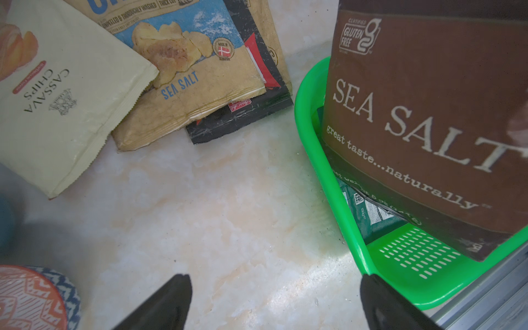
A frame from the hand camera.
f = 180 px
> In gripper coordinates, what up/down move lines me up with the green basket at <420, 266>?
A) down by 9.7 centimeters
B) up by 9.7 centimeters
A
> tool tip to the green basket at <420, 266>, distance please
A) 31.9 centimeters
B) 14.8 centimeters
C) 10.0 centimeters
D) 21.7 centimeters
D
